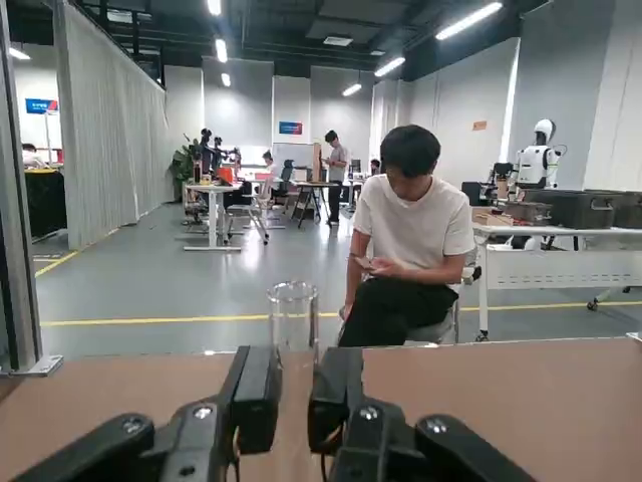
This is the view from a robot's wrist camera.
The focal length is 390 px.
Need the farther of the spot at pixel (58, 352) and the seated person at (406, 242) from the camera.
the spot at pixel (58, 352)
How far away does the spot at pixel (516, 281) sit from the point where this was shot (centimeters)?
~248.5 cm
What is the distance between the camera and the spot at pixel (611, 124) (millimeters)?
~4044 mm
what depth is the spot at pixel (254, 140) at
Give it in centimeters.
~656.8 cm
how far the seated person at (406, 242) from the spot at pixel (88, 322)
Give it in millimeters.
~2126 mm
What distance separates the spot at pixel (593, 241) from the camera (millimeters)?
~2760 mm
